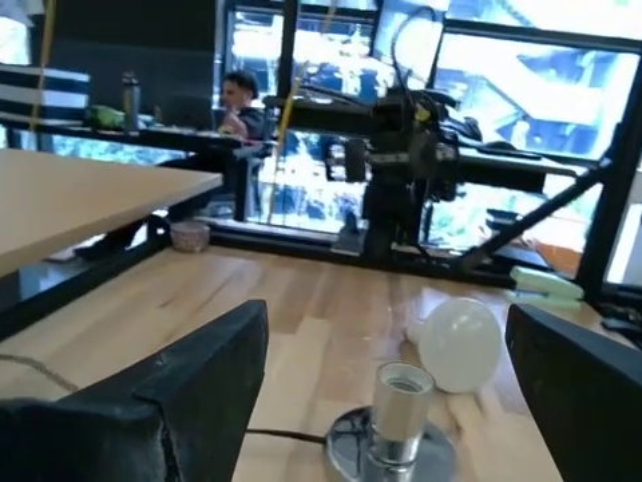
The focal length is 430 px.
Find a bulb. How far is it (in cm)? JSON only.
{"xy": [458, 340], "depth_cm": 46.2}
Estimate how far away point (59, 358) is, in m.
0.43
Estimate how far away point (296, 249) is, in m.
0.82
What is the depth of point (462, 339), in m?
0.46
